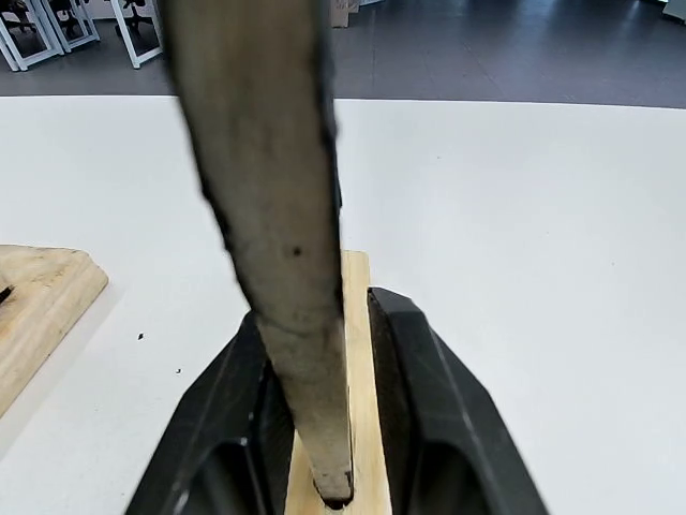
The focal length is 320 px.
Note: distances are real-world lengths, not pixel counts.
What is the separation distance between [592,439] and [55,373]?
251 millimetres

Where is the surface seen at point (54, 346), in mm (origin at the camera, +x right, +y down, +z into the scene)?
(-149, 35, 169)

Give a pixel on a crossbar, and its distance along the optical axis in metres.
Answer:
(268, 161), 0.037 metres

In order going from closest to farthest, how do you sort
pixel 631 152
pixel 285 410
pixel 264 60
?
pixel 264 60 < pixel 285 410 < pixel 631 152

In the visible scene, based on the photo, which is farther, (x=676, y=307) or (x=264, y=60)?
(x=676, y=307)

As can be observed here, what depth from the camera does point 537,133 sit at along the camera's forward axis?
32.5 cm

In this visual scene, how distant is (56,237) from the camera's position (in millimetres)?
232

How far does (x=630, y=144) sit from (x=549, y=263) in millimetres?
214

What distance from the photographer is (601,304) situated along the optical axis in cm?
18.6

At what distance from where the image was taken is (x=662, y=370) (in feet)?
0.518

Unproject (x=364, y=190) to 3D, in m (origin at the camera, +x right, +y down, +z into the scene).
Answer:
(0.021, -0.072, 0.266)

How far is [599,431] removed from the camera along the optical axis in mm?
140

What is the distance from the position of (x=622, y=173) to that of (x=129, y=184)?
1.376 feet

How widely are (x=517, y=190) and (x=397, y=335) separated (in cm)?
24.7

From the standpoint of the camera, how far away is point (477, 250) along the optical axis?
217 millimetres

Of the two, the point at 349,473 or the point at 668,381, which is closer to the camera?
the point at 349,473

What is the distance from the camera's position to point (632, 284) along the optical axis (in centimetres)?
19.4

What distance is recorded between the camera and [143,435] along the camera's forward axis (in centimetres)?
14.1
